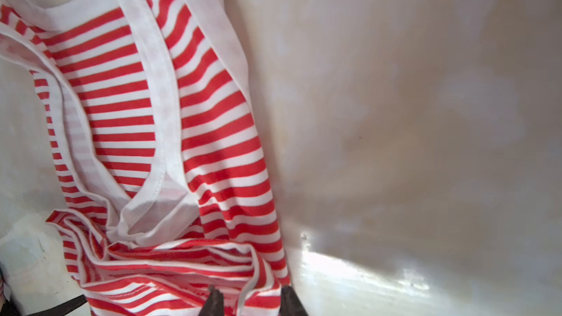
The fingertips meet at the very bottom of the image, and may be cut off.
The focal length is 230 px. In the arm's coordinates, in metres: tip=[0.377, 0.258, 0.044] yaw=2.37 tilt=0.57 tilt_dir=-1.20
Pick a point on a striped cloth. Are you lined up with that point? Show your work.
Striped cloth: at (148, 250)
Where the gripper would land: (266, 276)
Gap right in the picture ≈ -0.078 m
Gap up in the picture ≈ -0.009 m, ignoring height (the point only appears above the landing spot because of the viewpoint)
Picture right, in the arm's axes = (cos(yaw), sin(yaw)) = (cos(2.37), sin(2.37)) = (-0.717, 0.697)
Picture up, in the arm's axes = (-sin(yaw), cos(yaw)) = (-0.697, -0.717)
Move = gap right * picture right + gap up * picture up = -0.078 * (-0.717, 0.697) + (-0.009) * (-0.697, -0.717) = (0.062, -0.048) m
Target = tip + move = (0.377, 0.258) + (0.062, -0.048) = (0.439, 0.210) m
Distance to move = sqrt(0.062^2 + (-0.048)^2) = 0.078 m
Lined up (within 0.02 m)? 0.078 >= 0.02, so no
